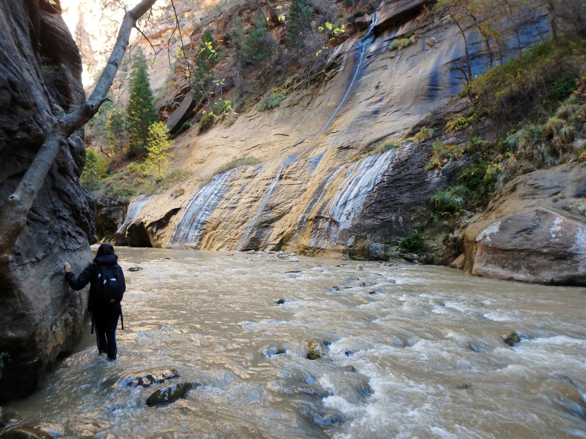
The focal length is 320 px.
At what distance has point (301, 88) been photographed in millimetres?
22172

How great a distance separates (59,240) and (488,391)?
430 cm

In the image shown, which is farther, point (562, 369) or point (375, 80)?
point (375, 80)

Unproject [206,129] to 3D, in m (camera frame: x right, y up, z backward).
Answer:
(-7.26, 7.51, -27.11)

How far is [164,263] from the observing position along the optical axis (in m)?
10.2

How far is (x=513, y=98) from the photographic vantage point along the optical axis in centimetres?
1070

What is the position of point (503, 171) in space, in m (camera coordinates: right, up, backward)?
(6.06, 1.40, -9.35)

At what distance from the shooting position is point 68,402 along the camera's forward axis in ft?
8.07

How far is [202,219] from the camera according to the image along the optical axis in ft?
54.2

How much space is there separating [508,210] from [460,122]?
18.9 feet

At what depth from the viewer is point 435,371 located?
2906mm

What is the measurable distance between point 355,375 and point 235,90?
2870 centimetres

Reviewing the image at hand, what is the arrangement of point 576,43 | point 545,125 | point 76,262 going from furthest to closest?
point 576,43 > point 545,125 > point 76,262

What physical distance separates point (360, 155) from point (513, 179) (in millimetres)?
6451

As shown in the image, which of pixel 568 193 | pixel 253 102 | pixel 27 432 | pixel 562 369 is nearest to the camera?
pixel 27 432

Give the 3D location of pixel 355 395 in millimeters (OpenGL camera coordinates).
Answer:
(488, -1384, -2543)

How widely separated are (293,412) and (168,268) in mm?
7830

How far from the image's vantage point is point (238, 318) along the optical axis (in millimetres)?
4547

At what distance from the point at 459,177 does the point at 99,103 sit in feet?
34.4

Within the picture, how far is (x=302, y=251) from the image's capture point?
12461 millimetres

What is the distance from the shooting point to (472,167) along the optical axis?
1052 centimetres

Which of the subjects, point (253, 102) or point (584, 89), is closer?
point (584, 89)

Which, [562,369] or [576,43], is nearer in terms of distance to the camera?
[562,369]
